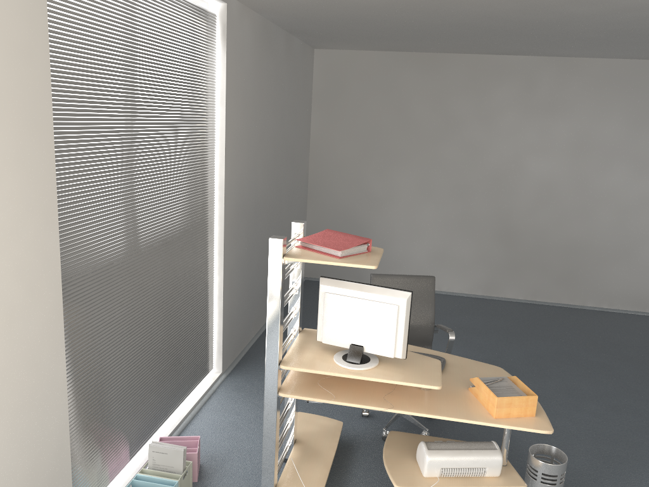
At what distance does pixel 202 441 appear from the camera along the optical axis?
3.78 m

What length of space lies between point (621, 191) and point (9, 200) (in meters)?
6.60

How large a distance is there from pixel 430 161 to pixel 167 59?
430 cm

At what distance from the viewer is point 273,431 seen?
3028mm

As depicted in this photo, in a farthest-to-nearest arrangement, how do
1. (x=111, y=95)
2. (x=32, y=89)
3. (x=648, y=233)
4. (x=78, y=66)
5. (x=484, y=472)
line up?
(x=648, y=233)
(x=484, y=472)
(x=111, y=95)
(x=78, y=66)
(x=32, y=89)

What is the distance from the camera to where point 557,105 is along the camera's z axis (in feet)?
21.8

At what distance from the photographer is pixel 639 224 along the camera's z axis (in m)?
6.74

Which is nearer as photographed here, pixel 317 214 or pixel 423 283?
pixel 423 283

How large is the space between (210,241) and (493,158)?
13.2 feet

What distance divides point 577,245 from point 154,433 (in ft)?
17.9

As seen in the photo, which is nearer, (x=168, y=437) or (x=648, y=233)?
(x=168, y=437)

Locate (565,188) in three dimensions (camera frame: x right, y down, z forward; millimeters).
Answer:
(2914, -672, 6810)

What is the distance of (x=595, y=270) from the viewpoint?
6.94 m

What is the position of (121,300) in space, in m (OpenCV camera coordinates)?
(-1.13, 0.31, 3.11)

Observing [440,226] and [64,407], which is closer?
[64,407]

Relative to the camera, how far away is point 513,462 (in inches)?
147

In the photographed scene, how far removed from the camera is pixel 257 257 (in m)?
5.40

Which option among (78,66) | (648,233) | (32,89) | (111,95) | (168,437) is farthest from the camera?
(648,233)

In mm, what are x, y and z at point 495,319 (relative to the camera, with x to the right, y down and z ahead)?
(1962, 877, 6457)

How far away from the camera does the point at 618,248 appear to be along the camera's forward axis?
22.4 feet

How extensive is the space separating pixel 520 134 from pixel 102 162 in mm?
5345

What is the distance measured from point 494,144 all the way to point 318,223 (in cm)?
243

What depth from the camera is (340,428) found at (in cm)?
377
